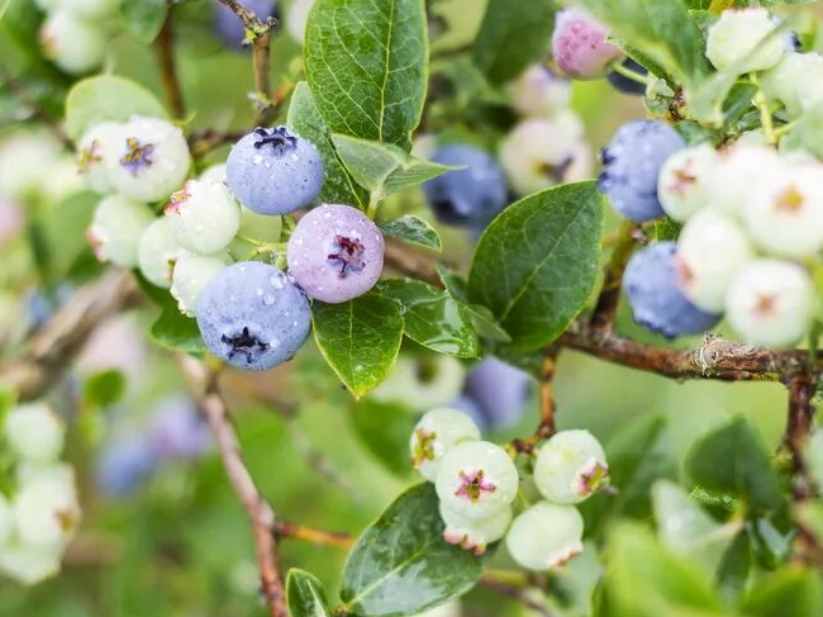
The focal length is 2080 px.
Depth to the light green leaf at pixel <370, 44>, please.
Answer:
328 millimeters
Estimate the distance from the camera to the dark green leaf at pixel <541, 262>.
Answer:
344 millimeters
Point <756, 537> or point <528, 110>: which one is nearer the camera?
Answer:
point <756, 537>
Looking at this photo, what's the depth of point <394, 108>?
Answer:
333 millimeters
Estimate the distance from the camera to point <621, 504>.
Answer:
373 millimeters
